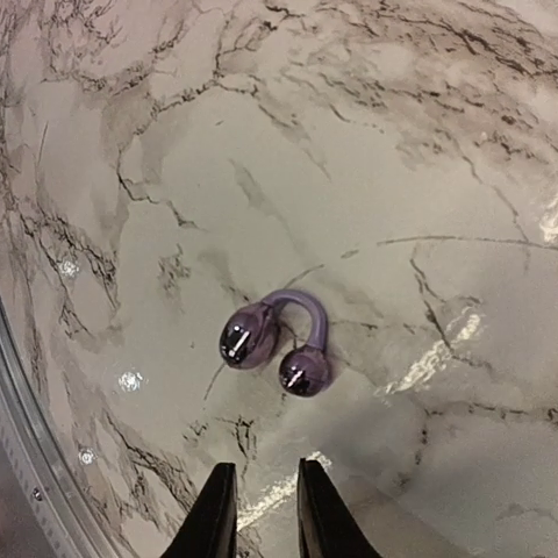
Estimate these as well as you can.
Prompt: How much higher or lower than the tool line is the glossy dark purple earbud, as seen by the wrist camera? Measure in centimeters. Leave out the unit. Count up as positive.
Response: +3

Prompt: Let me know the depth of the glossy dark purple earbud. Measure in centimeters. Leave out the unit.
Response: 10

